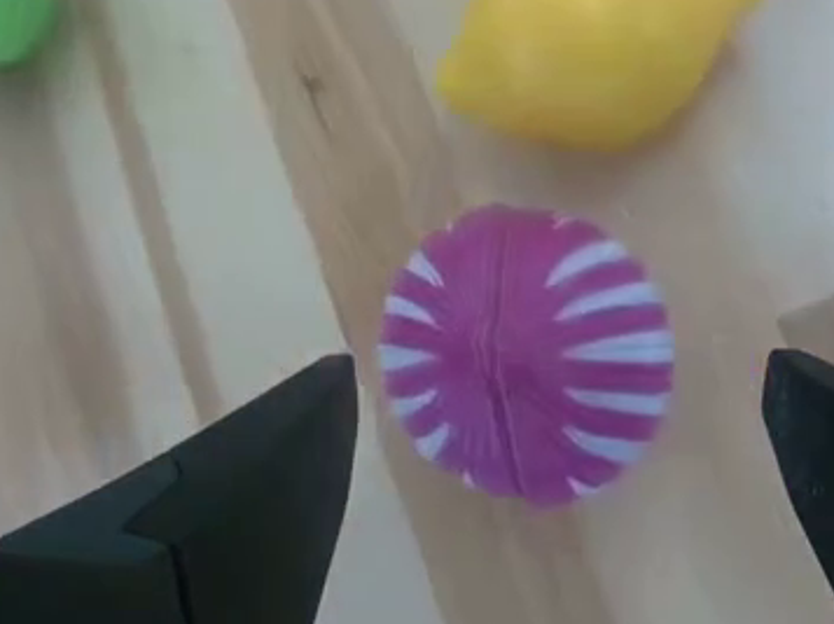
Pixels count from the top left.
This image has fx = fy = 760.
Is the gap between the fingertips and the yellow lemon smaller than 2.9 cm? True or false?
False
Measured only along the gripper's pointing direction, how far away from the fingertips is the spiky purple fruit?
1.4 cm
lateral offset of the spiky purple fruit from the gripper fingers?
Left by 0.5 cm
